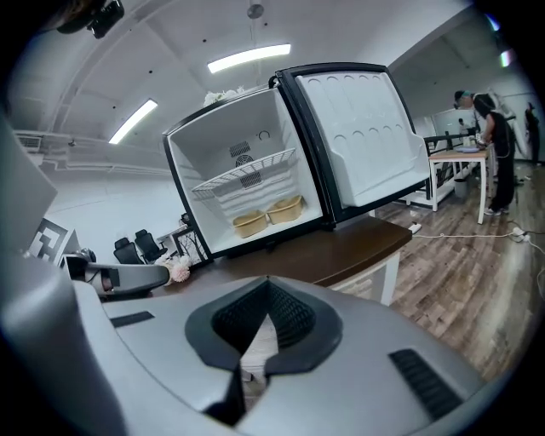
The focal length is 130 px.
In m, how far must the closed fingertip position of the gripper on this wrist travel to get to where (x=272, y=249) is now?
0.291

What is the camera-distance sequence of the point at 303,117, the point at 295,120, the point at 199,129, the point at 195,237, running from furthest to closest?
the point at 195,237, the point at 199,129, the point at 295,120, the point at 303,117

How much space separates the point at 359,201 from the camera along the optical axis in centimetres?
26.7

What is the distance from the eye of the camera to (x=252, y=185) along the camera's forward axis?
56.7cm

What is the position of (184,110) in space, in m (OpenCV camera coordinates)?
(-2.230, -2.712, 2.402)

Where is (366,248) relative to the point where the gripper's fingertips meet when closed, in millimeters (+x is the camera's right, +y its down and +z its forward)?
(216, 20, 130)

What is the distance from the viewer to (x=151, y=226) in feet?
10.143

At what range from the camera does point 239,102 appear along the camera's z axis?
313 millimetres

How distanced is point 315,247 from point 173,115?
4293 mm

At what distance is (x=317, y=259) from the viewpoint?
274 millimetres

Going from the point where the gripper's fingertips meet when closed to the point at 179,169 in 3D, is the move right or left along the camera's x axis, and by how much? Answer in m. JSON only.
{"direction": "left", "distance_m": 0.284}

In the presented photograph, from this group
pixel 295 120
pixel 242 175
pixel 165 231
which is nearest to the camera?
pixel 295 120

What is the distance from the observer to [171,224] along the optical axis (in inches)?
152.58

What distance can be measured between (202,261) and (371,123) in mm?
733

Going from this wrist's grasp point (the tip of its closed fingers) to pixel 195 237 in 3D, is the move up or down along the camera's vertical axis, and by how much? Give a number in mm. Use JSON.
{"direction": "down", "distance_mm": 34}

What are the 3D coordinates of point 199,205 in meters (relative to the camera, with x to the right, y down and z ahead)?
(-0.243, -0.031, 0.409)

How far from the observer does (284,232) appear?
0.388 metres

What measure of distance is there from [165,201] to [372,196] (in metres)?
5.441

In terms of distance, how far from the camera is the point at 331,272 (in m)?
0.219

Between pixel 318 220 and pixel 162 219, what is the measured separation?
16.245 feet

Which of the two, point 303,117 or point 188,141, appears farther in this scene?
point 188,141

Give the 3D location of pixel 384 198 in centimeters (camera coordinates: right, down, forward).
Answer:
(30.6, -4.3, 27.7)

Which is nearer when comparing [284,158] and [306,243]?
[306,243]

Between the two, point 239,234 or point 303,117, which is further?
point 239,234

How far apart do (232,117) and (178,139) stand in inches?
7.87

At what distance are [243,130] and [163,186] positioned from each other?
525.9cm

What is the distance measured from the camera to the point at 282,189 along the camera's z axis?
0.570 meters
